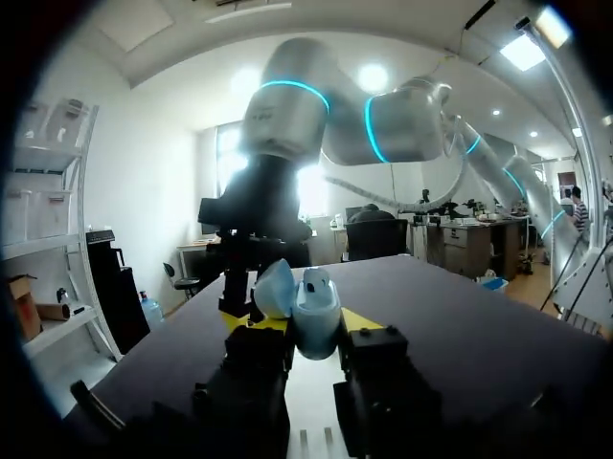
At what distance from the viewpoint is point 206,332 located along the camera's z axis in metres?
0.28

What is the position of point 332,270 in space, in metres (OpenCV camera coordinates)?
(0.053, 0.113, 0.623)

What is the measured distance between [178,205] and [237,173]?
2.60 metres

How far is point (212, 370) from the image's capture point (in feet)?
0.60

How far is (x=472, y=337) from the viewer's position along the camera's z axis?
0.18m

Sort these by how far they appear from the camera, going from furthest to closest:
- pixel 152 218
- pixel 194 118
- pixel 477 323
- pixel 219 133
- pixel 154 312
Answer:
pixel 219 133 > pixel 194 118 > pixel 152 218 > pixel 154 312 > pixel 477 323

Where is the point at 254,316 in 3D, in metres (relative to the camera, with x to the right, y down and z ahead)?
(-0.064, 0.085, 0.190)

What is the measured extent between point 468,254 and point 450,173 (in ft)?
5.59

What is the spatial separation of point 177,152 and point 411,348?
297.8 centimetres

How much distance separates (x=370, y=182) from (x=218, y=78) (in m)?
2.45

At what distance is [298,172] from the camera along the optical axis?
19.9 cm

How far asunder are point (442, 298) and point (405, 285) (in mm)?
108

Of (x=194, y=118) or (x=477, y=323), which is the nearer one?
(x=477, y=323)

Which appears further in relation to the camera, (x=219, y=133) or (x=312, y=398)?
(x=219, y=133)

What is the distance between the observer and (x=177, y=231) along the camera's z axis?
2099 millimetres

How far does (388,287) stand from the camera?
0.42 meters

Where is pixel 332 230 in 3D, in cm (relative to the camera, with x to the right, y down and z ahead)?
(20.3, -3.5, 239.7)

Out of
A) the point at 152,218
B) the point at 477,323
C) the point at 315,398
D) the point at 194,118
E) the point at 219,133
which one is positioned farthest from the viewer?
the point at 219,133

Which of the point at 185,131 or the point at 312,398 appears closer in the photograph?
the point at 312,398

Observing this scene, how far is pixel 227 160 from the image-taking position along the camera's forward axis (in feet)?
8.85

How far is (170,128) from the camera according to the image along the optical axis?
72.10 inches

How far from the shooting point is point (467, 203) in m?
1.88

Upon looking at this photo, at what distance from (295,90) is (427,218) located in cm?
213.4
